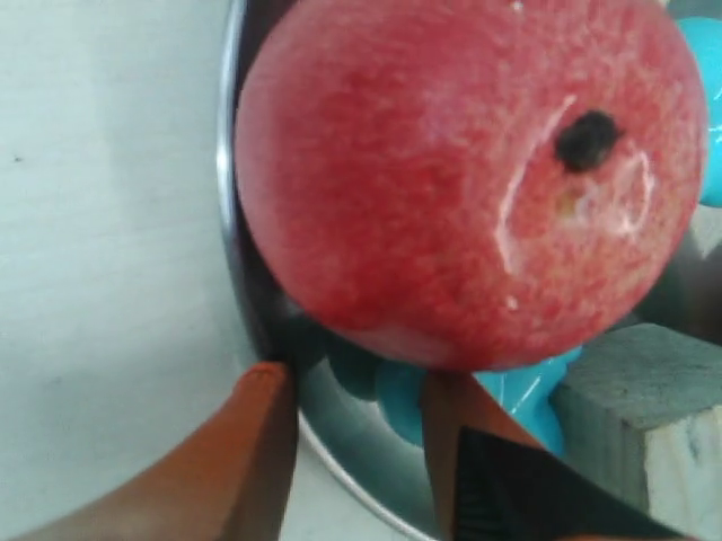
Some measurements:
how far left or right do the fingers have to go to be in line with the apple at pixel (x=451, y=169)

1.0 centimetres right

